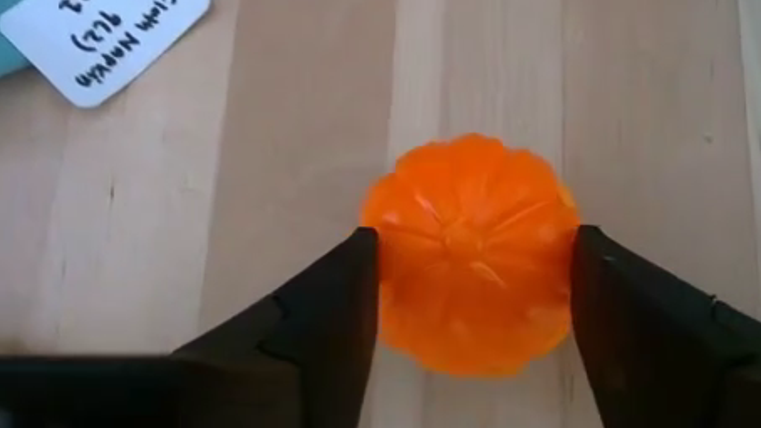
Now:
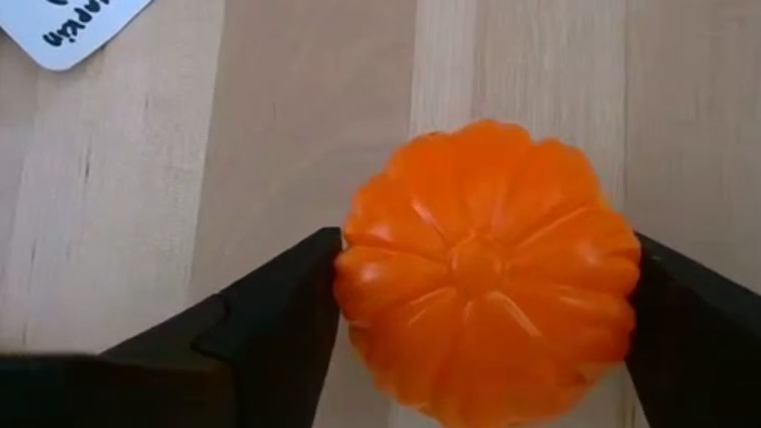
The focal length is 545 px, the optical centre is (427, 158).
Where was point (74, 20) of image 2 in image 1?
[101, 64]
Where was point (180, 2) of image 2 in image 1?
[192, 49]
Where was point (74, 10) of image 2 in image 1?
[101, 56]
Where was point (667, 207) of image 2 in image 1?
[597, 215]
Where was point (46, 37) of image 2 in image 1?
[77, 79]
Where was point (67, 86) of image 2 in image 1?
[94, 121]
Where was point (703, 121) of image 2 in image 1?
[624, 146]
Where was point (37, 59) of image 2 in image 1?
[70, 98]
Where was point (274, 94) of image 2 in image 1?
[274, 127]
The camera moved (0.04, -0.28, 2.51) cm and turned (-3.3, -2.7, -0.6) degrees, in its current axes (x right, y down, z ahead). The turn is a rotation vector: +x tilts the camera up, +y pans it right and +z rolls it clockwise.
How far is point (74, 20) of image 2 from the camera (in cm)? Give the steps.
Same point in image 1: (101, 64)
Lens distortion: small
Corrected for the turn = (101, 64) rotated by (3.3, 2.7, 0.6) degrees = (133, 31)
Parallax in x = 133 - 74 = 59 px
Pixels from centre = 133 - 427 = -294 px
Depth = (focal length × move right - pixels from centre × move ahead) / parallax = (545 × 0.04 - (-294) × 2.51) / 59 = (21.8 - (-737.94)) / 59 = 759.74 / 59 = 12.9 cm
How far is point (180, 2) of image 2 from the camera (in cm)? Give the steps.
Same point in image 1: (192, 49)
Lens distortion: small
Corrected for the turn = (192, 49) rotated by (3.3, 2.7, 0.6) degrees = (220, 16)
Parallax in x = 220 - 180 = 40 px
Pixels from centre = 220 - 427 = -207 px
Depth = (focal length × move right - pixels from centre × move ahead) / parallax = (545 × 0.04 - (-207) × 2.51) / 40 = (21.8 - (-519.57)) / 40 = 541.37 / 40 = 13.5 cm
